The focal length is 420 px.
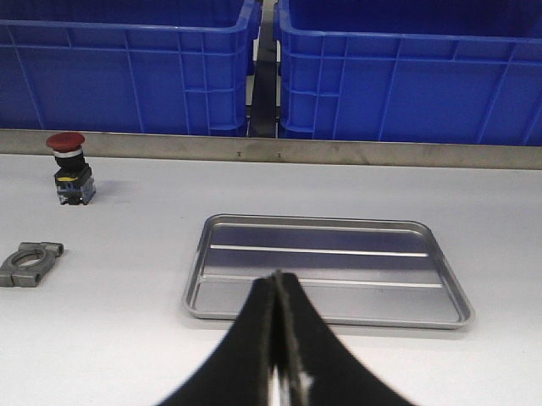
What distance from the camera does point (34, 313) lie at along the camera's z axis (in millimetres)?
339

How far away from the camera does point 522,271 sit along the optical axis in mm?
402

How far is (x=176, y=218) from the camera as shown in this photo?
46.4 cm

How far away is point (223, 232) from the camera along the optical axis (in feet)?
1.441

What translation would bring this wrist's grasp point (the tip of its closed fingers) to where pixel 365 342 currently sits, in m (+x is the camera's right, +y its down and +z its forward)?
(0.072, 0.083, 0.206)

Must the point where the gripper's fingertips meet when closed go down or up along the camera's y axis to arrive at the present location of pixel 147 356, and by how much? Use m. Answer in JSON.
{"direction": "down", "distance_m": 0.087}

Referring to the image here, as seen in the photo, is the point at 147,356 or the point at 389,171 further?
the point at 389,171

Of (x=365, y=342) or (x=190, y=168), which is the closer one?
(x=365, y=342)

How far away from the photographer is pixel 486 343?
32.4 centimetres

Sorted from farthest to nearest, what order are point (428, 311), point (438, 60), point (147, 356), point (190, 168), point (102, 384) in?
point (190, 168) > point (438, 60) > point (428, 311) > point (147, 356) > point (102, 384)

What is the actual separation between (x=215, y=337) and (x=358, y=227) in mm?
203

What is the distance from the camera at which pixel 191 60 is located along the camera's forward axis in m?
0.522

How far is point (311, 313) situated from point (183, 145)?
52.1 centimetres

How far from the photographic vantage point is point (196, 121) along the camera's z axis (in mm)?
576

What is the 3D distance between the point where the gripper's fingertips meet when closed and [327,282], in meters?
0.270

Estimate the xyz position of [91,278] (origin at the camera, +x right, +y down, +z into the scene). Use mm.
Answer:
(-159, 76, 376)

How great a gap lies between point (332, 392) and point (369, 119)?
0.536 metres

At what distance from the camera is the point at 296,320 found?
0.288 feet

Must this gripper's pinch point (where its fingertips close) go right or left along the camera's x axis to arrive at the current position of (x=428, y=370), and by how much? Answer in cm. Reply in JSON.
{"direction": "right", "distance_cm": 11.2}

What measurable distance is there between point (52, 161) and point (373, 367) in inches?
19.47

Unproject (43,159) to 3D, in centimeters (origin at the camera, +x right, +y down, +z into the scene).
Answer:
(-31.2, -4.7, 58.3)

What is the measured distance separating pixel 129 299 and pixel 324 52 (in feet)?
1.175

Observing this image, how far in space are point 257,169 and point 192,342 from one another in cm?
29.9

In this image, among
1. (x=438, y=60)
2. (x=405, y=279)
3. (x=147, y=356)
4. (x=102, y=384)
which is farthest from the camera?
(x=438, y=60)

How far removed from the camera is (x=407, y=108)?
1.819 feet

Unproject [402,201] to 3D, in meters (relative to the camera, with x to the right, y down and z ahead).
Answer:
(0.163, 0.010, 0.510)

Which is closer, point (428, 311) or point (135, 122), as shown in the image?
point (428, 311)
